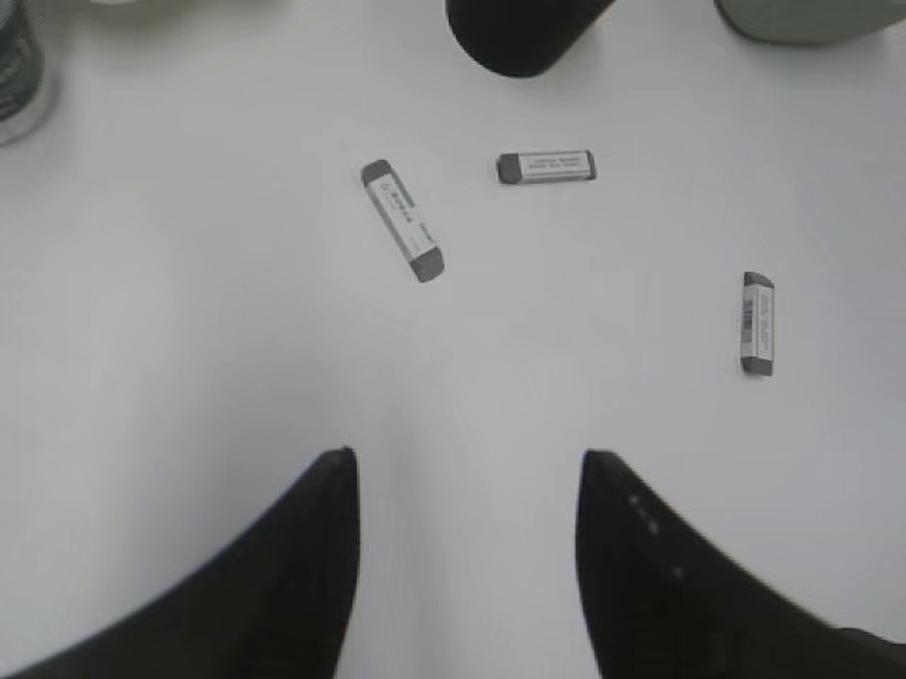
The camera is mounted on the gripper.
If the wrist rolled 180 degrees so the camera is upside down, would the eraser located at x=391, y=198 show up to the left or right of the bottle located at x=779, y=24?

Right

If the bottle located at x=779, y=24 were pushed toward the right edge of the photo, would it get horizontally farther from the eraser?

Yes

